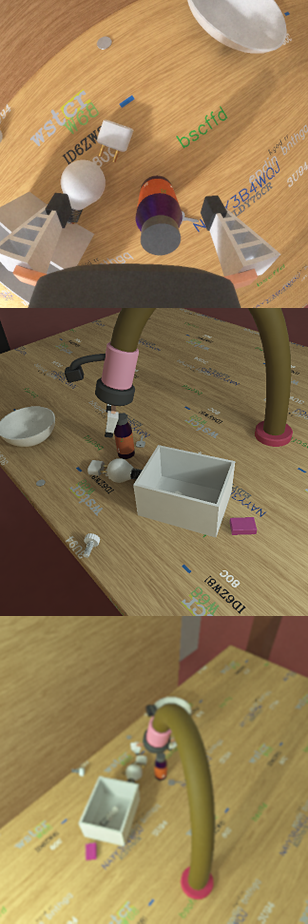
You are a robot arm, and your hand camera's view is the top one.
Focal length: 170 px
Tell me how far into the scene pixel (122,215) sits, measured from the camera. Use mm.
Roughly 231 mm.
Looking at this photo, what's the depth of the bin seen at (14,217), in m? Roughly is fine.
Roughly 0.16 m.
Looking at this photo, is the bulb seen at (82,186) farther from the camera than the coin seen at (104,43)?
no
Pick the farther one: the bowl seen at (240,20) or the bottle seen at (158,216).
The more distant is the bowl.
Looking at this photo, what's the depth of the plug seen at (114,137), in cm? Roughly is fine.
That's 20 cm.
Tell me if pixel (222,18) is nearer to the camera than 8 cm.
no
